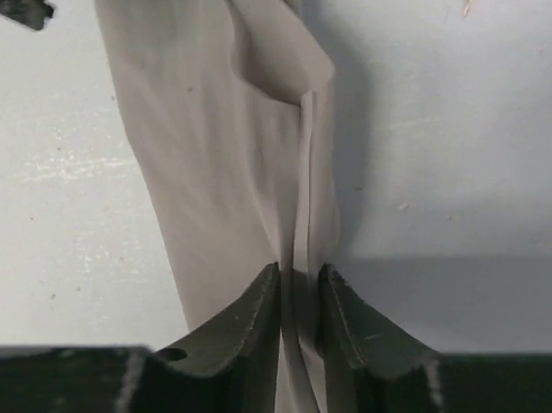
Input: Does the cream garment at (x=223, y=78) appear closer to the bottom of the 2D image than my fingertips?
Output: No.
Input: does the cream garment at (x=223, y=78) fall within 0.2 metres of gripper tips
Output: Yes.
